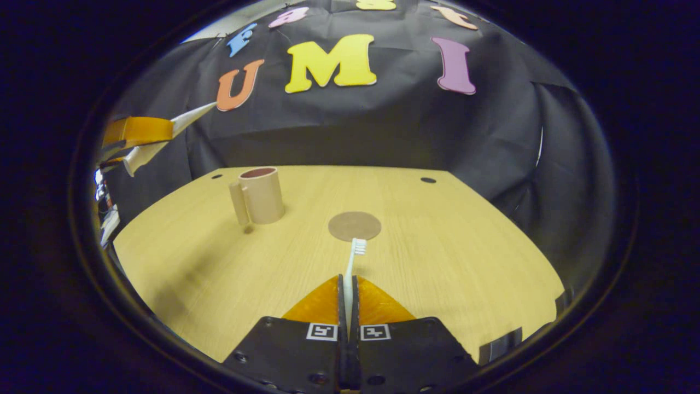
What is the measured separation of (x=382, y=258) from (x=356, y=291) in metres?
0.123

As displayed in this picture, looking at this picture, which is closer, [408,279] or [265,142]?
[408,279]

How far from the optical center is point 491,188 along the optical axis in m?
0.573

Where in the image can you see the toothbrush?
[353,257]

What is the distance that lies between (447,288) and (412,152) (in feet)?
1.832

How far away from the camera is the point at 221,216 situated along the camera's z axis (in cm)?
31.7

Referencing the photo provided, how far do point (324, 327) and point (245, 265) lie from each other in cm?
19.6

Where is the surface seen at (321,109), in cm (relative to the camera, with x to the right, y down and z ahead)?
(-11.5, -38.7, 55.3)

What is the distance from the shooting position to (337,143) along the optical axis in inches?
24.61

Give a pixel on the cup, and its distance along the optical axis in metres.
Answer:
(262,194), 0.271 metres

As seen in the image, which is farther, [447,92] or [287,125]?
[287,125]

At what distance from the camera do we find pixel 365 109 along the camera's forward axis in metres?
0.533

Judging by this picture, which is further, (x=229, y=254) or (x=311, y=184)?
(x=311, y=184)

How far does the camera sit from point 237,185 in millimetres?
217

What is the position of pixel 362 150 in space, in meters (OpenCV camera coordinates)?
(0.033, -0.221, 0.631)

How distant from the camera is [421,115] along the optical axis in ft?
1.684

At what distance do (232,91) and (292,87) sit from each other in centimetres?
37.8

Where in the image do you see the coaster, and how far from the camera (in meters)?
[354, 225], 0.305 meters

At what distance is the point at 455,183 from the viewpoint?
522mm

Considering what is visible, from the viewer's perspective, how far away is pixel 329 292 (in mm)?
114
